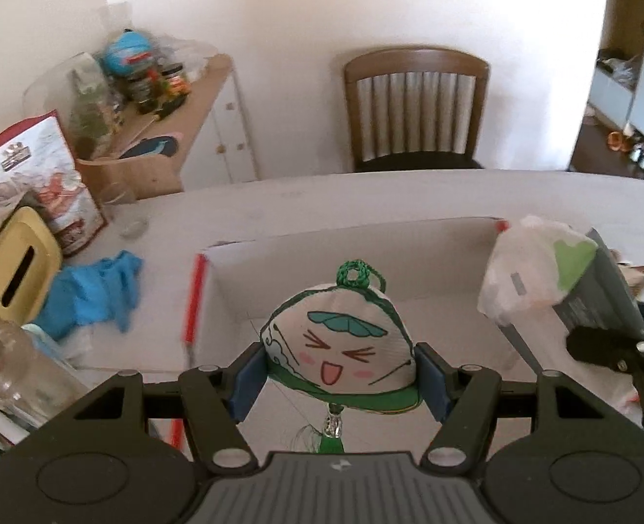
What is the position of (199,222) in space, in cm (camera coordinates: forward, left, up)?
(51.0, 17.7, 5.7)

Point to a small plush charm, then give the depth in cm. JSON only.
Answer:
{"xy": [338, 343], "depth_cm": 12.9}

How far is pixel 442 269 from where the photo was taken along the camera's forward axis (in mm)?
350

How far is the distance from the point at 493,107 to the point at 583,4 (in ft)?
1.792

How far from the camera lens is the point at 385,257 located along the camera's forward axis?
0.337m

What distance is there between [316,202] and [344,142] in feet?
2.510

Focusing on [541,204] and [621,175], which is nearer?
[541,204]

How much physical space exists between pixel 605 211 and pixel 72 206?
82.5 centimetres

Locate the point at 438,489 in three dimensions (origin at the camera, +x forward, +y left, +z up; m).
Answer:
(0.047, -0.018, -0.036)

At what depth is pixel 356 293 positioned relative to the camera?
0.129m

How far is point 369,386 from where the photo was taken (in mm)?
128

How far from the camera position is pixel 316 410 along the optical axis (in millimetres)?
313

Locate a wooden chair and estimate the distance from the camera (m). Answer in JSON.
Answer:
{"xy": [414, 107], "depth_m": 1.050}

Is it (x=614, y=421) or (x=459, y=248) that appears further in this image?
(x=459, y=248)

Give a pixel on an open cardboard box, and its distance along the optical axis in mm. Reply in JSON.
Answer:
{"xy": [343, 249], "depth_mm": 328}

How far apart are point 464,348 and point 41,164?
0.589 m

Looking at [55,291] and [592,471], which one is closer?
[592,471]

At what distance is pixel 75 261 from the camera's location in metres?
0.488

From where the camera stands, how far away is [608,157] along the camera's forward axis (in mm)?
1834

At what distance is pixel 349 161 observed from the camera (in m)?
1.255
